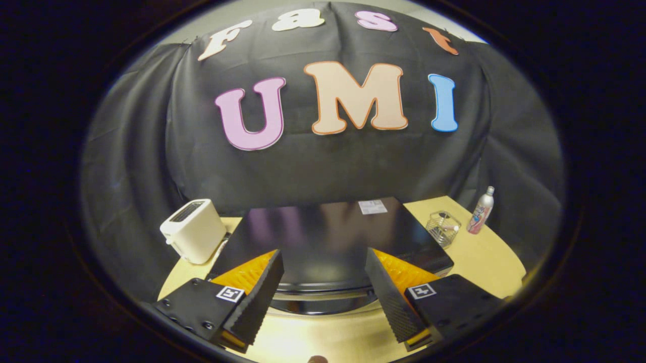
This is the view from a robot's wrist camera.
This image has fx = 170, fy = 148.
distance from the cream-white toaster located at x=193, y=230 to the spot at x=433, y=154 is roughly 912 mm
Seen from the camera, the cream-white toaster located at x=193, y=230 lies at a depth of 330 mm.
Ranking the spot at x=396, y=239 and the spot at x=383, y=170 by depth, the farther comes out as the spot at x=383, y=170.
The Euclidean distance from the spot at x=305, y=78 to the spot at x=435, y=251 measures 650 mm.
